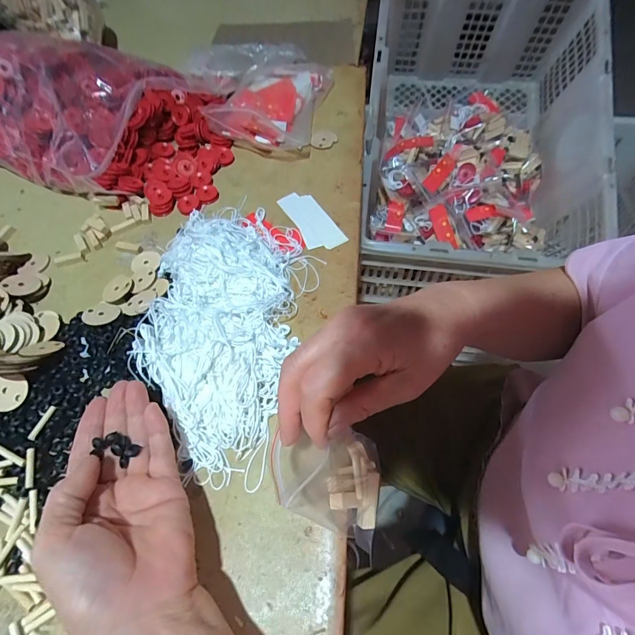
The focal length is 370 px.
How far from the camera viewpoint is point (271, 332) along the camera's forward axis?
13.59 inches

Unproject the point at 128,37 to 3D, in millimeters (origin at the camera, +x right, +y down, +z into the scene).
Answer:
(-535, -795, 1030)

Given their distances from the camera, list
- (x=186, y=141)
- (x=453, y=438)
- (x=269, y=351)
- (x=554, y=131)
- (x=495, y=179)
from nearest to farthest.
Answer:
(x=269, y=351), (x=453, y=438), (x=186, y=141), (x=495, y=179), (x=554, y=131)

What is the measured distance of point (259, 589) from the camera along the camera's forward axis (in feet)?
0.84

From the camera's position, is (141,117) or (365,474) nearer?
(365,474)

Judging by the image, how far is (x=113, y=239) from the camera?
437mm

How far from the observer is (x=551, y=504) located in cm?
25.9

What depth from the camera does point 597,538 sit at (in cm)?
18.8

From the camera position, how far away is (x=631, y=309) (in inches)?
9.94

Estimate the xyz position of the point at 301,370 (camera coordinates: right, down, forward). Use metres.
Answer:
(-0.010, 0.032, 0.223)

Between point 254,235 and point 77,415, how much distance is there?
0.788 feet

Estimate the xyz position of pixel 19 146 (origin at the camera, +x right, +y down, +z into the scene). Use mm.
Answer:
(-377, -217, 460)

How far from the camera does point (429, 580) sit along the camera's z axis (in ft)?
1.31

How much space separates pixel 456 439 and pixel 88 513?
0.39 metres

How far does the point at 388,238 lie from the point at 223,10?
840 millimetres

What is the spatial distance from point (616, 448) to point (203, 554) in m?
0.29

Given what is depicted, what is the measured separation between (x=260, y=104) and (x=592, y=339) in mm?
506

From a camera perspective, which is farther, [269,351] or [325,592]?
[269,351]

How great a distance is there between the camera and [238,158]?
504mm

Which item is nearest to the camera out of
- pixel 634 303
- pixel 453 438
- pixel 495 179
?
pixel 634 303

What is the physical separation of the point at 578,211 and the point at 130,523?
677mm

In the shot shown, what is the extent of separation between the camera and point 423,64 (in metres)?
0.66
